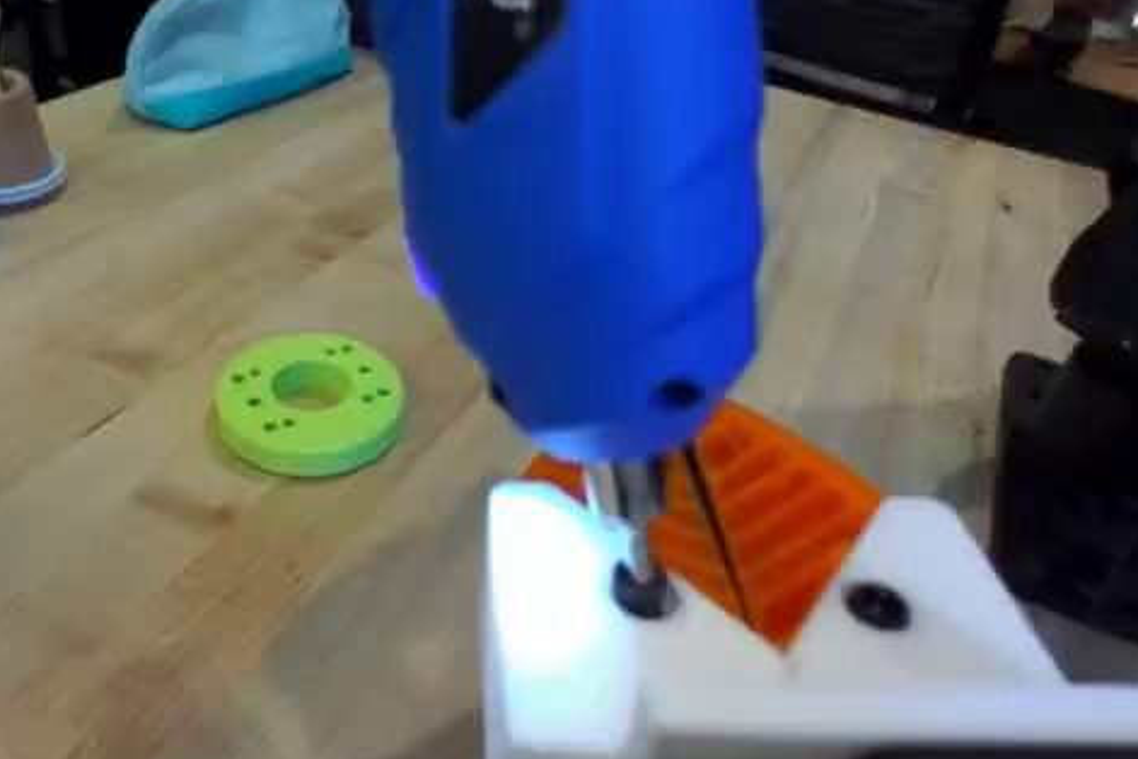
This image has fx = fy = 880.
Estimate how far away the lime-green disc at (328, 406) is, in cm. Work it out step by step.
Actual span: about 8.6 cm
Edge pixels: (216, 406), (404, 406)
Apparent span = 404 - 216 = 188 px
Distance from the camera = focal length * actual span / apparent span = 880 * 8.6 / 188 = 40.3 cm
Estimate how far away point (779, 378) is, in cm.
49.0
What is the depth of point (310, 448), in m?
0.39
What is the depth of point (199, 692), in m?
0.31
